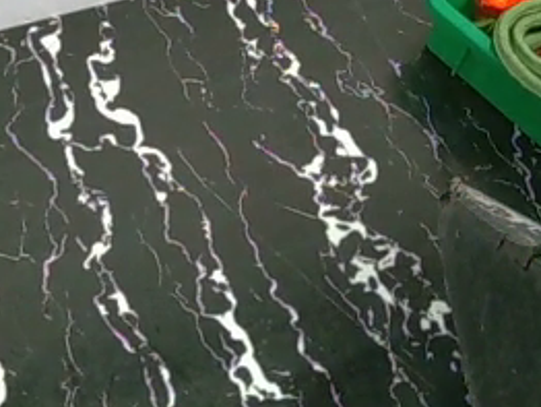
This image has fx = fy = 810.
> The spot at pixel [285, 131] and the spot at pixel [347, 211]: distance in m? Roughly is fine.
~0.08 m
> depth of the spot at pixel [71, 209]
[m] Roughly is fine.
~0.55 m
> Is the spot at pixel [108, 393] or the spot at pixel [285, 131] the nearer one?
the spot at pixel [108, 393]
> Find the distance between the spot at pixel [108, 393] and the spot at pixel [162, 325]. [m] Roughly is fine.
~0.05 m
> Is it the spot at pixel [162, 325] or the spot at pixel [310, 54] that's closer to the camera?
the spot at pixel [162, 325]
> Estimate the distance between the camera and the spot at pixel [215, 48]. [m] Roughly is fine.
~0.62 m
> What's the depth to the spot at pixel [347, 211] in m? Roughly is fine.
~0.57 m
